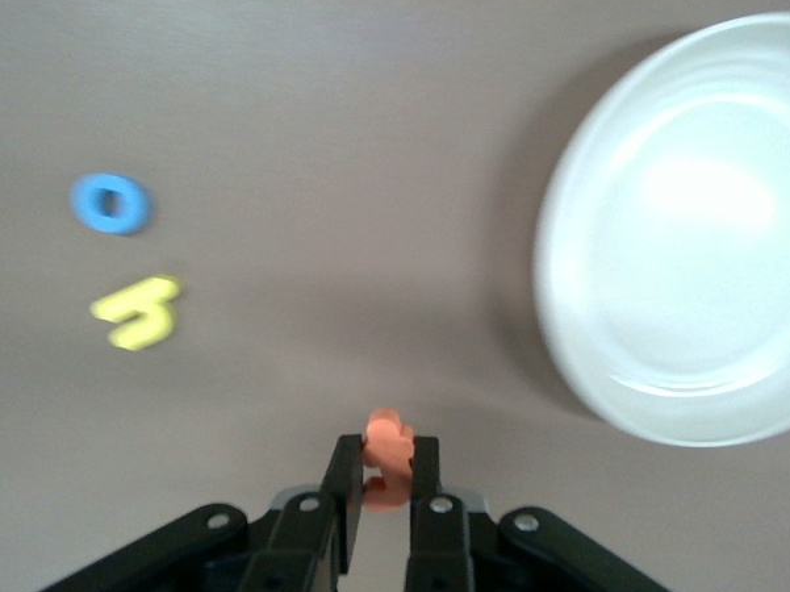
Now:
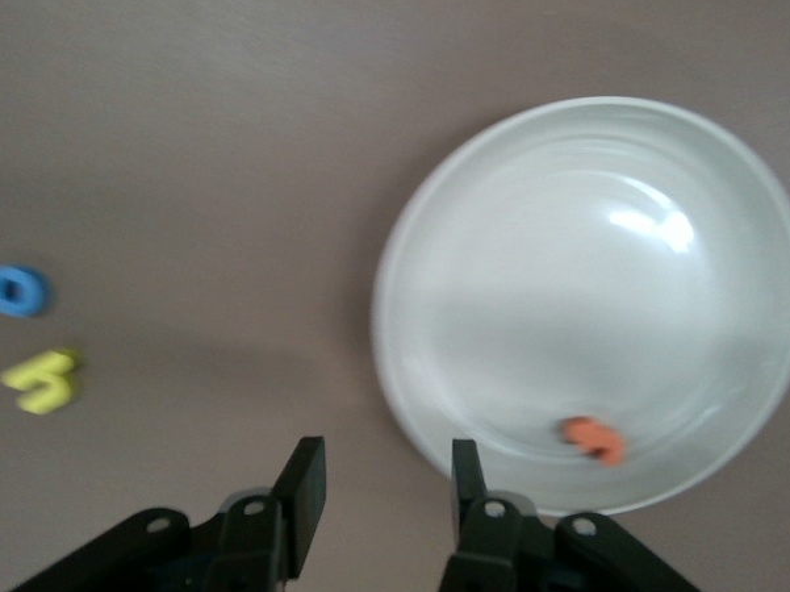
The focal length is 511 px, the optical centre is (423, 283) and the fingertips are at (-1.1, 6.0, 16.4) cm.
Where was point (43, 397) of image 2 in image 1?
[139, 330]
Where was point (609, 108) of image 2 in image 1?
[765, 28]
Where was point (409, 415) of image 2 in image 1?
[567, 346]
